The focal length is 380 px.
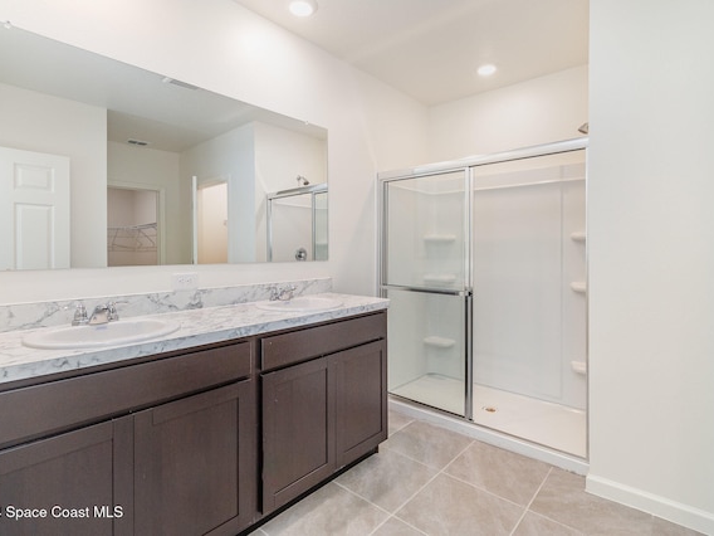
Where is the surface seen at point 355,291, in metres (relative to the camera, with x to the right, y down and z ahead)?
(-0.01, 0.18, 2.87)

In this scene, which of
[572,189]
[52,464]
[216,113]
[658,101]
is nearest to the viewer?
[52,464]

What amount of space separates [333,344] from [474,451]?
118cm

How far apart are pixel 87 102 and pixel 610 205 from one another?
2422mm

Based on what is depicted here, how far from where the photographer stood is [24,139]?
57.9 inches

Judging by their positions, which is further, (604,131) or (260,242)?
(260,242)

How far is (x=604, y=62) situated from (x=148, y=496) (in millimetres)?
2637

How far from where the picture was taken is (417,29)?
7.79 ft

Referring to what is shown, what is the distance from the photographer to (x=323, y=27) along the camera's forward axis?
7.64 ft

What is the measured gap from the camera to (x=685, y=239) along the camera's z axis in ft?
5.37

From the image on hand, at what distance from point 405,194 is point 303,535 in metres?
2.34

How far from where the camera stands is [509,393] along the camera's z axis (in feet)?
10.2

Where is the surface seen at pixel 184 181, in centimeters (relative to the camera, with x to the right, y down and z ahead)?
(-90, -45, 197)

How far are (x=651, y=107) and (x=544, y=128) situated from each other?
132cm

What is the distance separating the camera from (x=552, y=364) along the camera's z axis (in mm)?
2924

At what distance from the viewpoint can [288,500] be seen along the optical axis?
166 cm

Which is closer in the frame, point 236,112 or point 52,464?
point 52,464

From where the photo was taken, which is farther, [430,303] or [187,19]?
[430,303]

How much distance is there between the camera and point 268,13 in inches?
85.3

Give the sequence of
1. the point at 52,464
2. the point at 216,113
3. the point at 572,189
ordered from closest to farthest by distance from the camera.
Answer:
the point at 52,464 < the point at 216,113 < the point at 572,189

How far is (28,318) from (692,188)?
277cm

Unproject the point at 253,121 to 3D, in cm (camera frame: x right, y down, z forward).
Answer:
(-60, -85, 220)

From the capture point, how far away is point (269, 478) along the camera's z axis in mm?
1583
